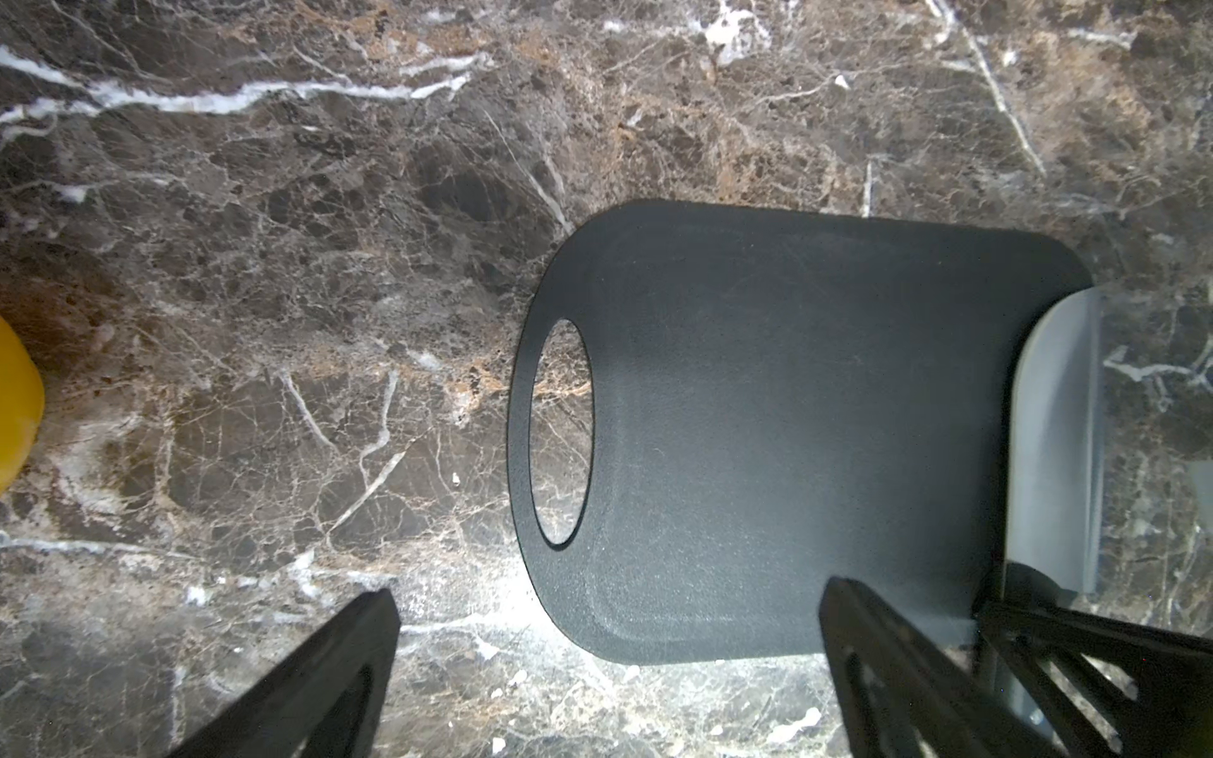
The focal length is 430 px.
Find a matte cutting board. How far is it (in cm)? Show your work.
Position in the image: (802, 348)
Endpoints: (772, 654), (811, 214)
Apparent span = √((811 − 772)² + (654 − 214)²) = 442 px
Real span ≈ 21.2 cm
Depth = focal length × real span / apparent span = 430 × 21.2 / 442 = 20.6 cm
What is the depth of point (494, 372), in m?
0.20
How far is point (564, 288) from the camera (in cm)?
20.0
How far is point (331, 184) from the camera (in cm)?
18.7
